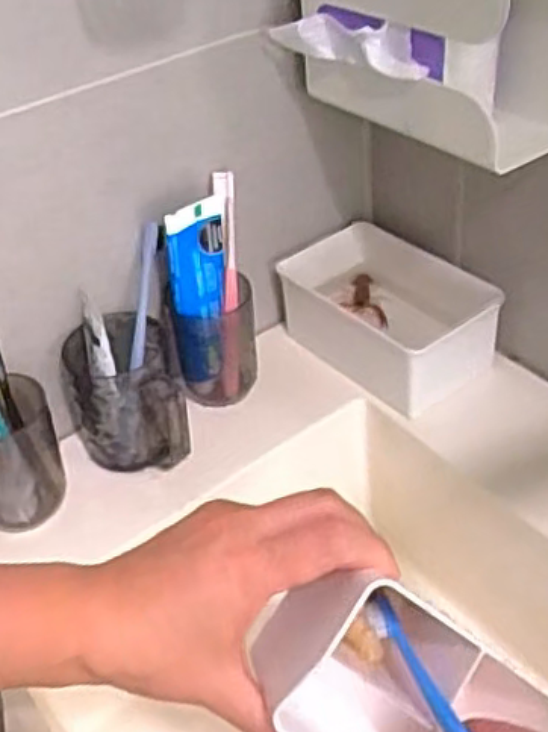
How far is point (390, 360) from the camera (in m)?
0.721
